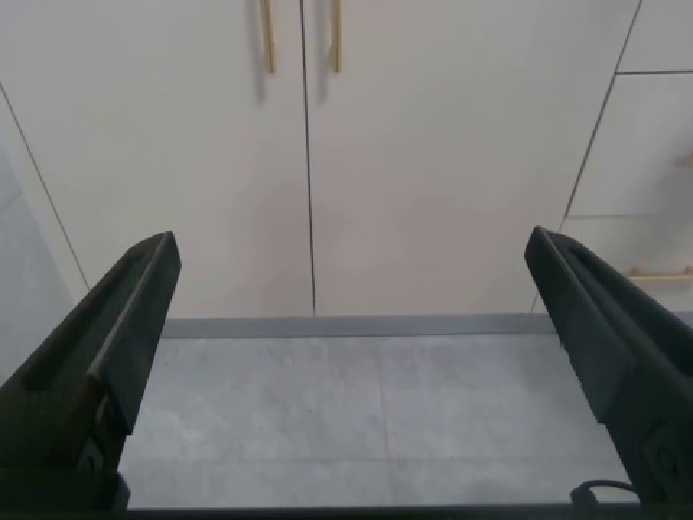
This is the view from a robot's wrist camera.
The depth of pixel [52, 188] is 0.682 metres.
The nearer to the camera, of pixel [361, 41] and pixel [559, 143], is pixel [361, 41].
In this image, pixel [439, 363] is behind pixel [280, 84] by roughly 0.324 metres.
Going straight from pixel [559, 143] to pixel [439, 363] covers 0.464 metres.
